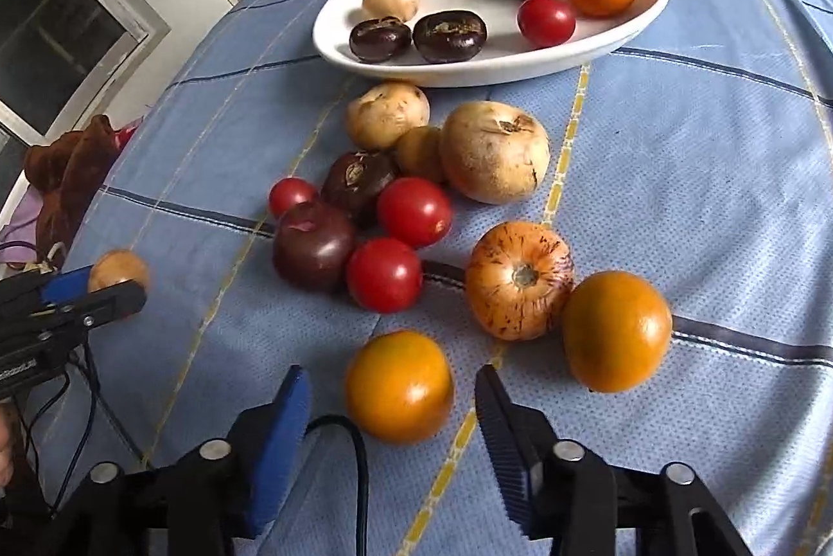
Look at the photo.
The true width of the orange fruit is 3.5 cm.
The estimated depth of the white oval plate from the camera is 15.6 cm.
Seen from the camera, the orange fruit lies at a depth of 11.6 cm.
